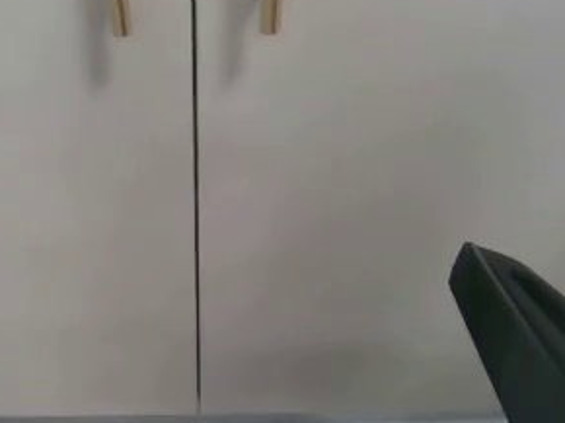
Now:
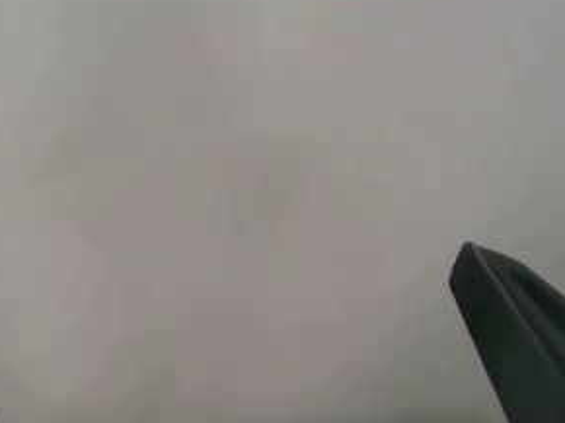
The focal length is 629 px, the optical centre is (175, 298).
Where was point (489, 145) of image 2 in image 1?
out of view
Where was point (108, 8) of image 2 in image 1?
out of view
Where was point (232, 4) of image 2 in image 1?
out of view
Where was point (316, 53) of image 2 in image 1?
out of view
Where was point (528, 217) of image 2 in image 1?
out of view
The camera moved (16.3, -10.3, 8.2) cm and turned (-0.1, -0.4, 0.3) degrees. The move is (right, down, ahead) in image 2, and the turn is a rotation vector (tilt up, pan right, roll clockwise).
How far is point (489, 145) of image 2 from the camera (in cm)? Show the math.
In image 1: out of view, so can't triangulate
Depth by eye ≈ 27.8 cm
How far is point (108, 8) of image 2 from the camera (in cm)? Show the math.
In image 1: out of view, so can't triangulate
Depth by eye ≈ 22.9 cm
